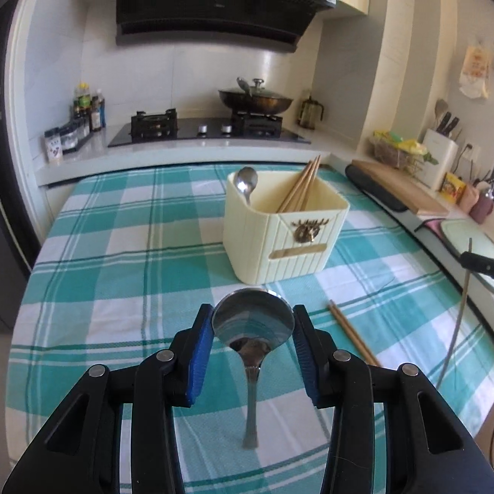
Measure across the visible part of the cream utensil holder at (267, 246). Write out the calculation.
Actual size ≈ 17.6 cm
Edges: (223, 226), (340, 230)
Size in pixels = √((340 − 223)² + (230 − 226)²) = 117 px
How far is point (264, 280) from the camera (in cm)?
34.1
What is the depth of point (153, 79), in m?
0.83
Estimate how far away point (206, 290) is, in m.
0.33
